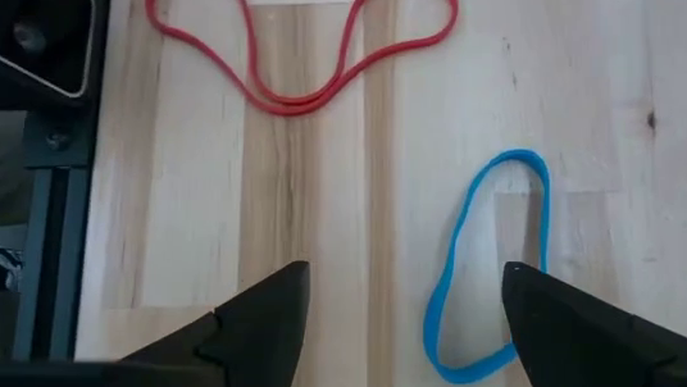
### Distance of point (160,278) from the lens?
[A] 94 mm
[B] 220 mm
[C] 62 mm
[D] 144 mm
D

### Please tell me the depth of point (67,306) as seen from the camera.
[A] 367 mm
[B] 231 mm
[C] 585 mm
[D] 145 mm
D

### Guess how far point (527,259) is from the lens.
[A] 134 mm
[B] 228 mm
A

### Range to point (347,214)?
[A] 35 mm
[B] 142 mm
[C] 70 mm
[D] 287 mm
B

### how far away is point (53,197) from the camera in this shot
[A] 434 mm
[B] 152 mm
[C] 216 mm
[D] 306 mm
B

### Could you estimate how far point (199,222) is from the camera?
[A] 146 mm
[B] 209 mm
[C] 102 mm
A

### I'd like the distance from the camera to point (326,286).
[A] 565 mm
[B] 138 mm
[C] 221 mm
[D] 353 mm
B

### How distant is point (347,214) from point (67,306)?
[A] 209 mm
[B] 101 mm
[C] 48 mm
B

